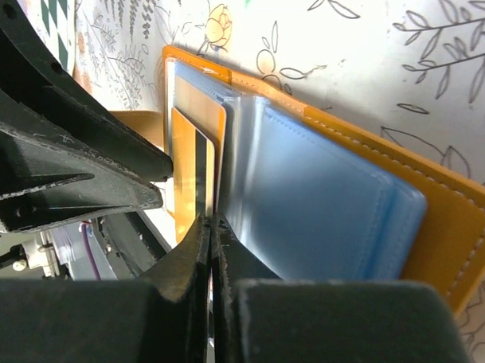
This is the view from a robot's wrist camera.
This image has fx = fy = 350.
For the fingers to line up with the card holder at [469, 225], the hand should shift 6 centimetres right.
